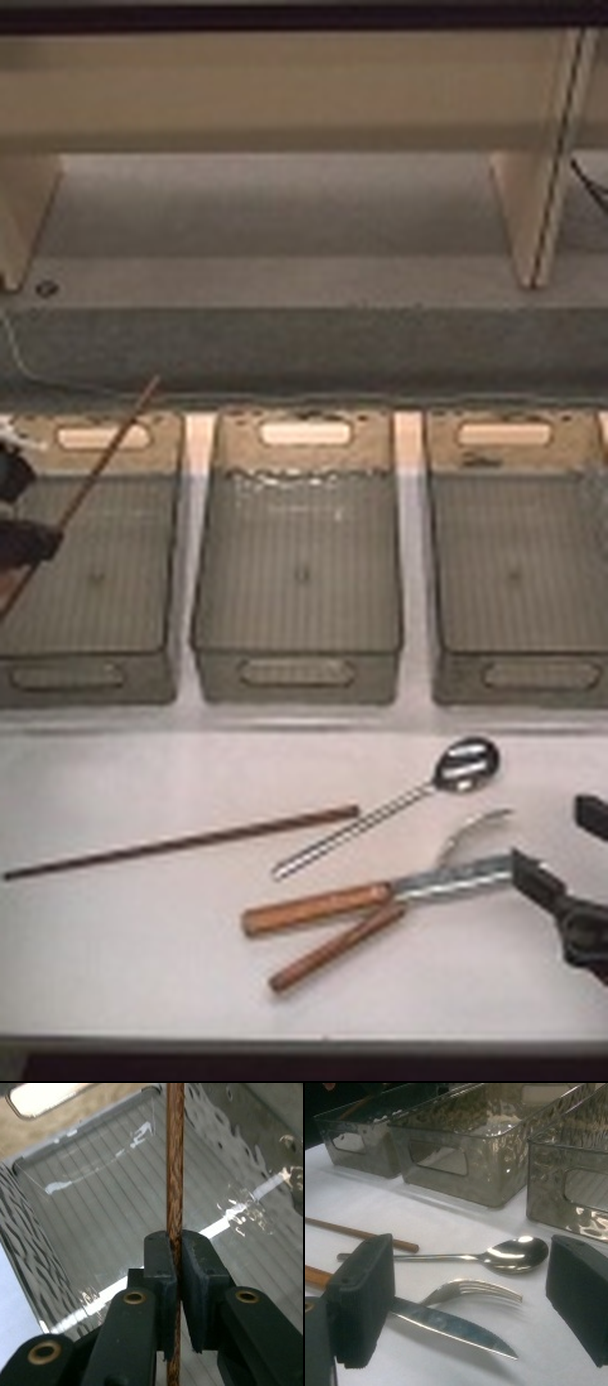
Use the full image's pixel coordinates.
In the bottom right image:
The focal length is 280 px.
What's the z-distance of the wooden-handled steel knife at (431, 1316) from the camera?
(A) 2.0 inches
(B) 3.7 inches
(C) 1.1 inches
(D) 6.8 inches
(D) 6.8 inches
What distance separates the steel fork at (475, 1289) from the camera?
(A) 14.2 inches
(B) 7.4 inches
(B) 7.4 inches
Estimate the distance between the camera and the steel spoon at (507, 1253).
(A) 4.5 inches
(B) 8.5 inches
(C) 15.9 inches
(B) 8.5 inches
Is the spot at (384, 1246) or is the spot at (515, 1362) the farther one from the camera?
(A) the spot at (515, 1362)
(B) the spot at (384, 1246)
(A) the spot at (515, 1362)
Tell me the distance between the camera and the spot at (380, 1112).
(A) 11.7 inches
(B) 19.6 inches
(B) 19.6 inches
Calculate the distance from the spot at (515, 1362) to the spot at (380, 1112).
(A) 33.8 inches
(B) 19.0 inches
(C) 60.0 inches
(B) 19.0 inches
